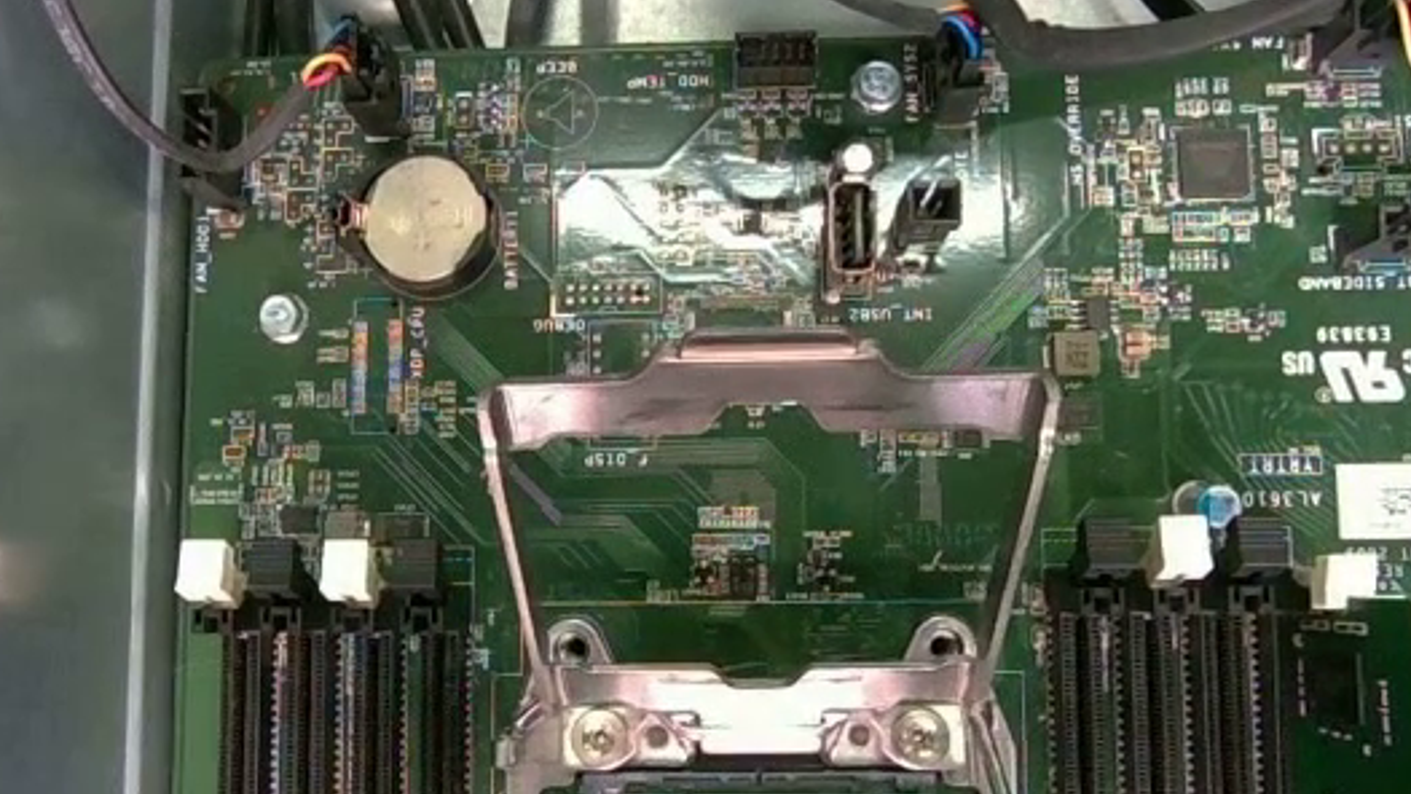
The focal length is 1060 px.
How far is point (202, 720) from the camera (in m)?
0.161
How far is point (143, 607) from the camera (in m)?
0.159
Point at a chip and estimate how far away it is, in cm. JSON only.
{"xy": [1216, 173], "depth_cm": 16.4}
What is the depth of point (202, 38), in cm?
17.5
